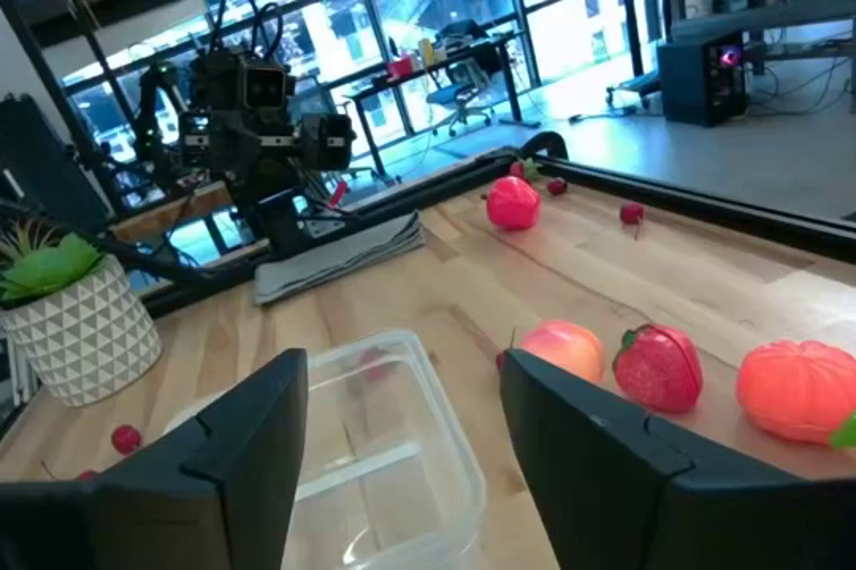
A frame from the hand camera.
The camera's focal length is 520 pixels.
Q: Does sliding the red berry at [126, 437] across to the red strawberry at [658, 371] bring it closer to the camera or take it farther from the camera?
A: closer
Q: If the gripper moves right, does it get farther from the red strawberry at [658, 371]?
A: No
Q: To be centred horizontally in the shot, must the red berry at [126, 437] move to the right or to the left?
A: right
